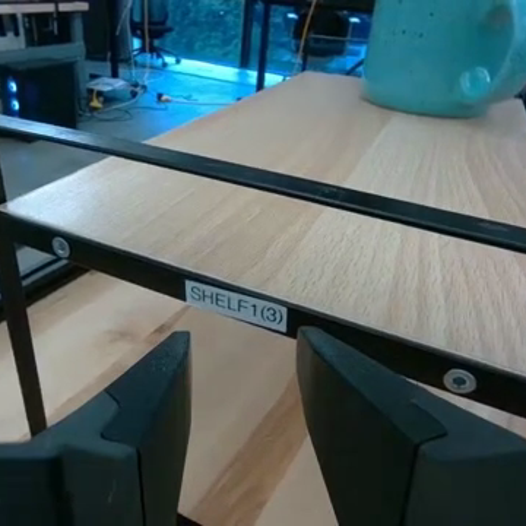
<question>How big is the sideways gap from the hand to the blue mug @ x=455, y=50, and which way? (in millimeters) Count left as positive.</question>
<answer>-157</answer>
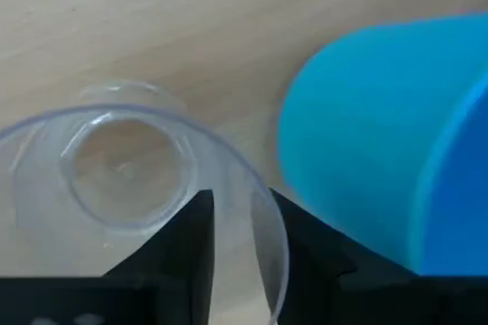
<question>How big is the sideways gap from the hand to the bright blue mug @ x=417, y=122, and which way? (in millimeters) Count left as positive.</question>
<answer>-34</answer>
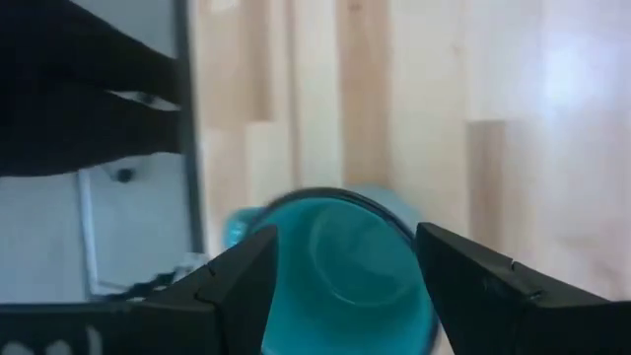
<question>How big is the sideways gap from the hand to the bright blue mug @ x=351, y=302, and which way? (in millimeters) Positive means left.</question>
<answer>-16</answer>
